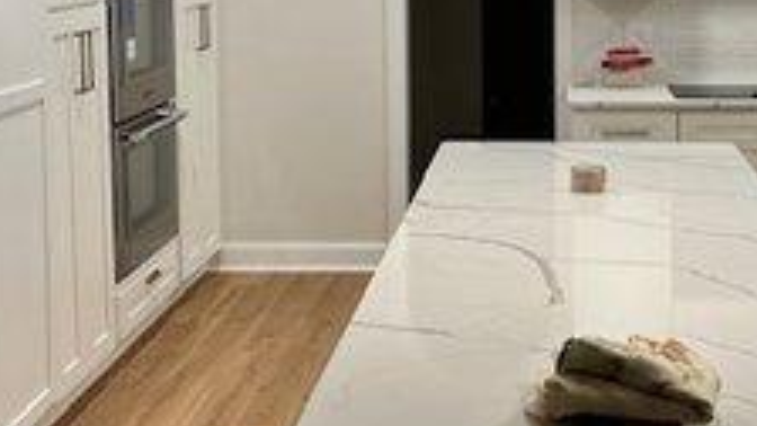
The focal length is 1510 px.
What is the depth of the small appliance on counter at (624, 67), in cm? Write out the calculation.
Edges: (599, 65), (655, 65)
True span ~ 24.3 cm
Apparent span = 655 - 599 = 56 px
Distance from the camera = focal length * true span / apparent span = 1510 * 24.3 / 56 = 655.2 cm
